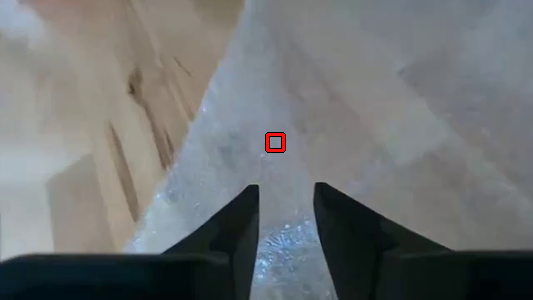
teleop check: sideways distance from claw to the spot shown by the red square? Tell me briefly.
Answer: From here, 0.4 cm left.
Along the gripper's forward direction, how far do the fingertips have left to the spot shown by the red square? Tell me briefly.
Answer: Estimated 7.6 cm.
